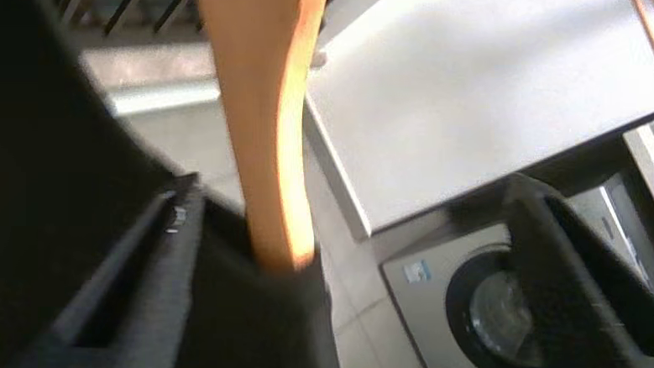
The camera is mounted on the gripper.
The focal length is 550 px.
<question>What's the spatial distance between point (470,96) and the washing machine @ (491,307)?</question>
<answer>approx. 0.62m</answer>
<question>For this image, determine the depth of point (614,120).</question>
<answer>approx. 1.29m</answer>
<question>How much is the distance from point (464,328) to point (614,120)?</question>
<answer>approx. 0.71m</answer>
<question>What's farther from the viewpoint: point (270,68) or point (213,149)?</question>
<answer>point (213,149)</answer>
